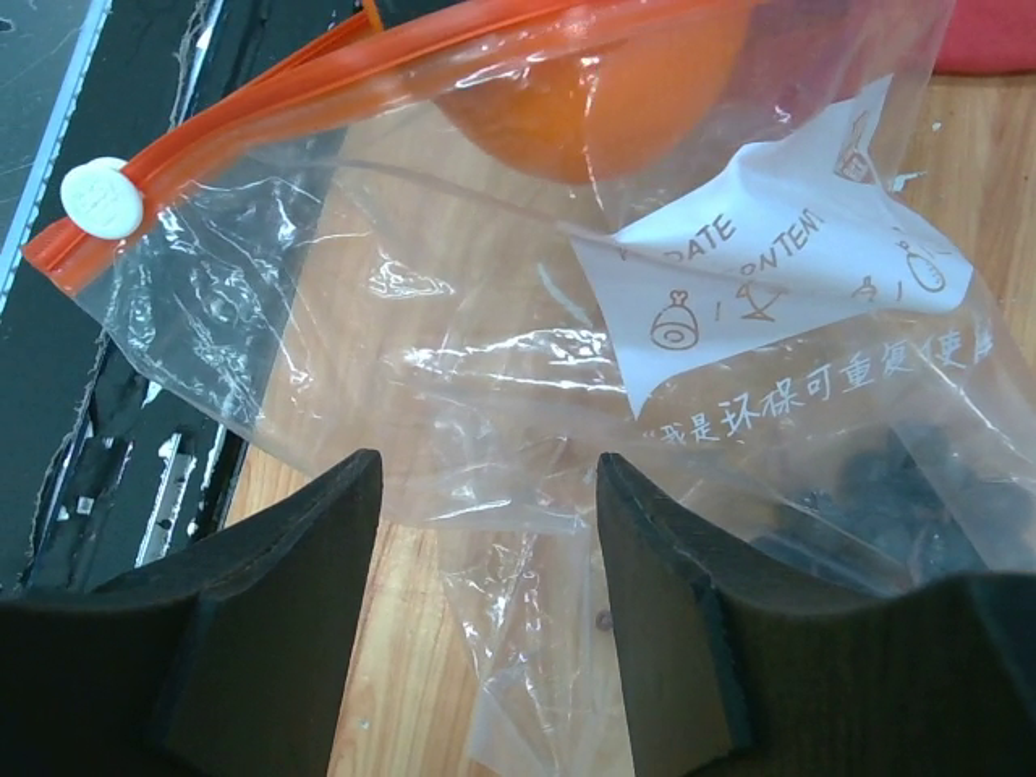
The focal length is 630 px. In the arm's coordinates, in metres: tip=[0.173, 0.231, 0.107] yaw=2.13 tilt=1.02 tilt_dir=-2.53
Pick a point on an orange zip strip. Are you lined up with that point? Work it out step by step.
Orange zip strip: pixel (55, 243)
Spot straight below the gripper: (516, 472)
Gap right in the picture ≈ -0.093 m
Gap up in the picture ≈ 0.048 m
Picture right, in the arm's axes = (cos(yaw), sin(yaw)) = (cos(2.13), sin(2.13)) = (-0.531, 0.848)
Picture up, in the arm's axes = (-sin(yaw), cos(yaw)) = (-0.848, -0.531)
Move = gap right * picture right + gap up * picture up = -0.093 * (-0.531, 0.848) + 0.048 * (-0.848, -0.531) = (0.009, -0.104) m
Goal = tip + move = (0.173, 0.231) + (0.009, -0.104) = (0.182, 0.127) m
Length of the move = sqrt(0.009^2 + (-0.104)^2) = 0.104 m
Lined up (within 0.02 m)? 0.104 >= 0.02, so no
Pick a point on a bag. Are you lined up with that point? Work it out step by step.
Bag: pixel (497, 243)
Spot straight below the gripper: (516, 472)
Gap right in the picture ≈ -0.009 m
Gap up in the picture ≈ 0.094 m
Picture right, in the arm's axes = (cos(yaw), sin(yaw)) = (cos(2.13), sin(2.13)) = (-0.531, 0.848)
Picture up, in the arm's axes = (-sin(yaw), cos(yaw)) = (-0.848, -0.531)
Move = gap right * picture right + gap up * picture up = -0.009 * (-0.531, 0.848) + 0.094 * (-0.848, -0.531) = (-0.075, -0.058) m
Goal = tip + move = (0.173, 0.231) + (-0.075, -0.058) = (0.098, 0.173) m
Length of the move = sqrt((-0.075)^2 + (-0.058)^2) = 0.095 m
Lined up (within 0.02 m)? 0.095 >= 0.02, so no
